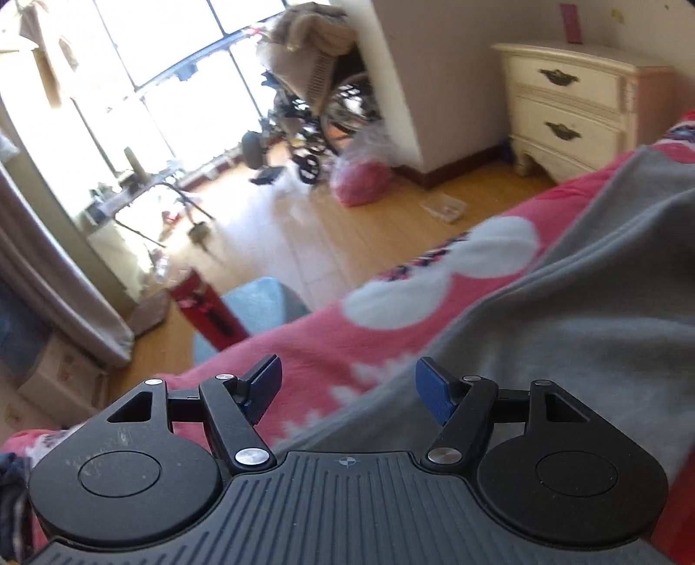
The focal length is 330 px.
Query: The point at [295, 381] is how far from the camera?
Result: 23.9 centimeters
Query: How far is the point at [81, 281] from me, looking through this camera?
Result: 98.0 centimeters
Query: Distance of the point at [586, 114] from the lens?
Result: 66.9 centimeters
Query: Estimate the distance from the camera to the point at [246, 204].
Result: 184.7 centimeters
Query: If I drew a straight line from the point at [152, 53] to the point at [286, 490], how long would it be?
Result: 296.9 centimeters
Query: Say which is nearer to the lens: the point at [286, 490] or the point at [202, 185].
Result: The point at [286, 490]
